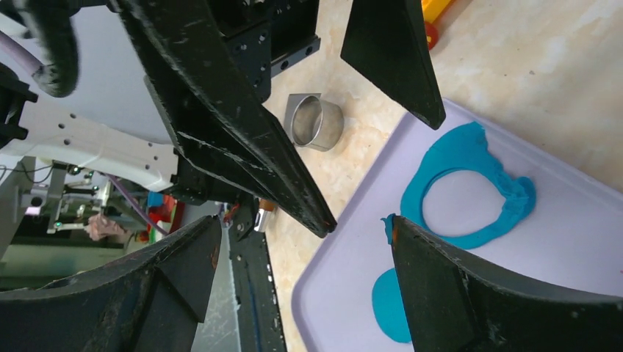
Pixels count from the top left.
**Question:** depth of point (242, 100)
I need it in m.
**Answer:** 0.111

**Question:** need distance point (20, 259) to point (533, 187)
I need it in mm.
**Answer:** 4250

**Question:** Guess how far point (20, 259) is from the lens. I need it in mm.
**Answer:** 3093

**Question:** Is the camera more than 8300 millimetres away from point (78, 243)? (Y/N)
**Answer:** N

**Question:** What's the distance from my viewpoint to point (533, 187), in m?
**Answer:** 0.218

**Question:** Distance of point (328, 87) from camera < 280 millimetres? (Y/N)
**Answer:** N

